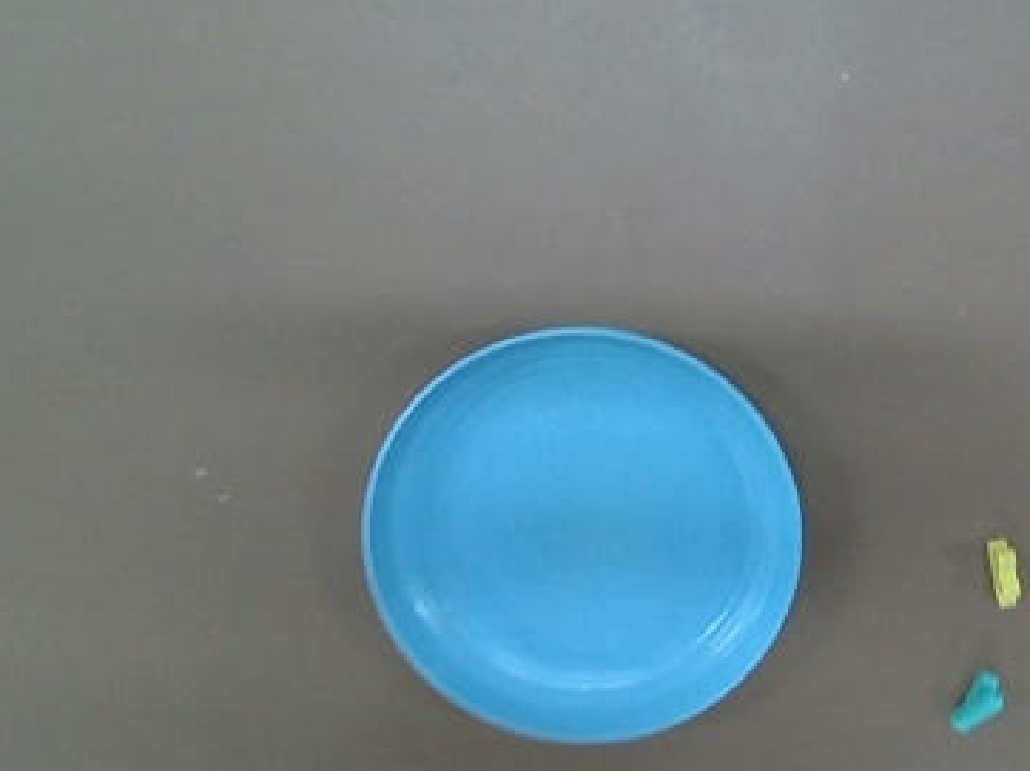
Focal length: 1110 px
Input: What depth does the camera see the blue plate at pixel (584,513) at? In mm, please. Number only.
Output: 519
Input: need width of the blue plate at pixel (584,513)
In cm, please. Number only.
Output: 19.9
